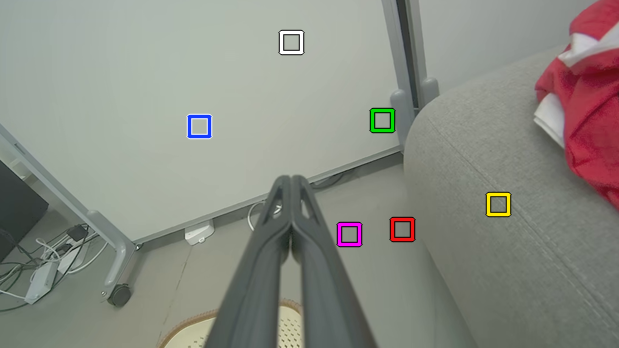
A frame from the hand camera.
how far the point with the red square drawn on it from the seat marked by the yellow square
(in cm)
distance from the point with the red square drawn on it to the seat marked by the yellow square is roughly 43.6 centimetres
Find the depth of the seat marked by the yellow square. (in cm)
The estimated depth of the seat marked by the yellow square from the camera is 24.7 centimetres.
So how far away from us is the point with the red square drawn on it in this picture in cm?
The point with the red square drawn on it lies at roughly 66.5 centimetres from the camera.
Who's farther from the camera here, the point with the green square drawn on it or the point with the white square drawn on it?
Looking at the point with the green square drawn on it and the point with the white square drawn on it, the one further back is the point with the green square drawn on it.
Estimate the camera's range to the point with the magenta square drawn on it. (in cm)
The camera sees the point with the magenta square drawn on it at a depth of 70.7 centimetres.
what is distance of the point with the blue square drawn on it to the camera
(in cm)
Relative to the camera, the point with the blue square drawn on it sits at a depth of 67.6 centimetres.
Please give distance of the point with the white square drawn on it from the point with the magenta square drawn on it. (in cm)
The point with the white square drawn on it and the point with the magenta square drawn on it sit about 48.4 centimetres from each other.
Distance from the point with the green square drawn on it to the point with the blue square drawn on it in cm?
The 3D distance between the point with the blue square drawn on it and the point with the green square drawn on it comes to 48.1 centimetres.
